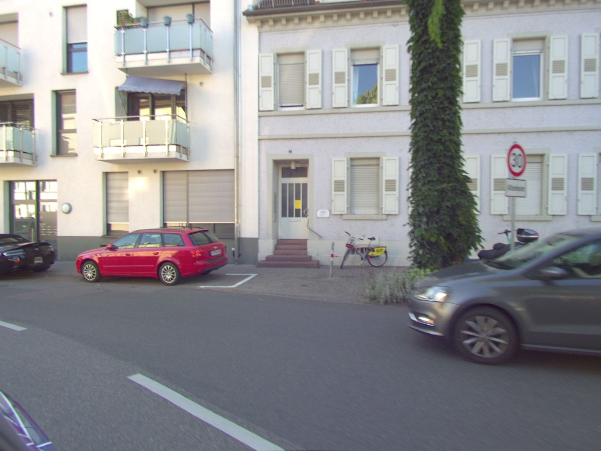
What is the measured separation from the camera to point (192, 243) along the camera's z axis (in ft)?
32.9

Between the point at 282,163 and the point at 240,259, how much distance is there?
3.56 meters

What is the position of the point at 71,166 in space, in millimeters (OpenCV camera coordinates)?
(-8719, -2183, 14547)

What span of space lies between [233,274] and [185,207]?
3340 mm

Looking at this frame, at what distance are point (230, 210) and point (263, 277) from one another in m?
3.22

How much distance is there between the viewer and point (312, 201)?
42.0 ft

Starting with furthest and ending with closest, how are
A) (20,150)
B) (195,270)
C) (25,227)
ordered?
(25,227) > (20,150) > (195,270)

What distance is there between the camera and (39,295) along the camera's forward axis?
9.23 metres

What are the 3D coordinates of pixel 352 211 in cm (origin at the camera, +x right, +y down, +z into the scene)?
(179, -45, 1271)

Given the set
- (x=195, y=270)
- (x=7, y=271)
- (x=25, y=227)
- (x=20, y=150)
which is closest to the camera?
(x=195, y=270)

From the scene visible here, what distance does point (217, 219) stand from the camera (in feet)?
44.6

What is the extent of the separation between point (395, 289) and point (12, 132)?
48.1ft

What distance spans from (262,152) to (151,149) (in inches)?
186

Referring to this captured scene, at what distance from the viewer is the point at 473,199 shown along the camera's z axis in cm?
739

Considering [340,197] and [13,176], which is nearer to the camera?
[340,197]

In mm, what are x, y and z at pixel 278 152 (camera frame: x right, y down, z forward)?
(-772, -2460, 13001)

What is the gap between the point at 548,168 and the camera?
1148cm

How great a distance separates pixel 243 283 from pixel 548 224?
9.52 meters

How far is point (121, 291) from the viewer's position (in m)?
9.99

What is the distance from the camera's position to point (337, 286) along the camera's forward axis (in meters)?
9.75

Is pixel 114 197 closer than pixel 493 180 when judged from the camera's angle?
No

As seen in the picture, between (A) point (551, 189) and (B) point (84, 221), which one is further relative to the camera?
(B) point (84, 221)

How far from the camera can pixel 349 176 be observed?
12.6 meters
